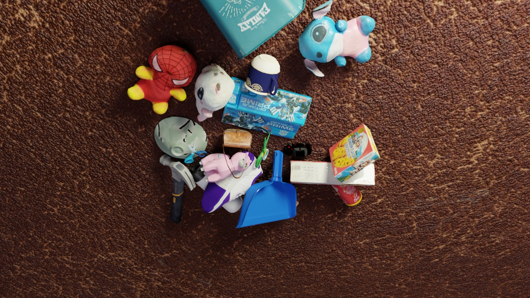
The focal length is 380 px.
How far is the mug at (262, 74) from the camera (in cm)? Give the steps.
Opposite edges: (262, 54), (262, 95)
True size ≈ 11.3 cm
Apparent size = 95 - 54 = 41 px
Distance from the camera = focal length × true size / apparent size = 380 × 11.3 / 41 = 104.7 cm
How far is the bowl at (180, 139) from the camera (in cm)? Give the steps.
Opposite edges: (154, 139), (207, 139)
True size ≈ 16.7 cm
Apparent size = 207 - 154 = 53 px
Distance from the camera = focal length × true size / apparent size = 380 × 16.7 / 53 = 119.7 cm
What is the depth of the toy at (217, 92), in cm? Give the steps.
Opposite edges: (211, 63), (211, 117)
True size ≈ 14.9 cm
Apparent size = 117 - 63 = 54 px
Distance from the camera = focal length × true size / apparent size = 380 × 14.9 / 54 = 104.9 cm
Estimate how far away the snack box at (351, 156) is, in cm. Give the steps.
Opposite edges: (332, 166), (373, 139)
True size ≈ 15.2 cm
Apparent size = √((373 - 332)² + (166 - 139)²) = 49 px
Distance from the camera = focal length × true size / apparent size = 380 × 15.2 / 49 = 117.9 cm
